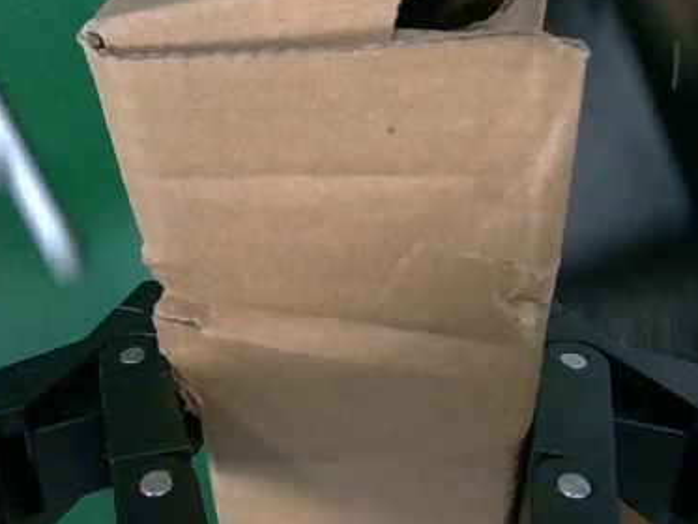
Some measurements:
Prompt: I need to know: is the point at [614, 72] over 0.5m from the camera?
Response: yes

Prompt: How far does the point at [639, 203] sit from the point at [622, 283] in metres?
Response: 0.067m

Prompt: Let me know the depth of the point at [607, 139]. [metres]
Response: 0.618m

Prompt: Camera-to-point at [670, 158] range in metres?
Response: 0.609m

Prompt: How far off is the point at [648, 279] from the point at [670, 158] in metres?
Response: 0.098m

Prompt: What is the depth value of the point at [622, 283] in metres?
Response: 0.658m

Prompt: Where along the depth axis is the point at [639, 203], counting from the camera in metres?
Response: 0.630m

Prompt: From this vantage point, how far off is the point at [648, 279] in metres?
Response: 0.650m

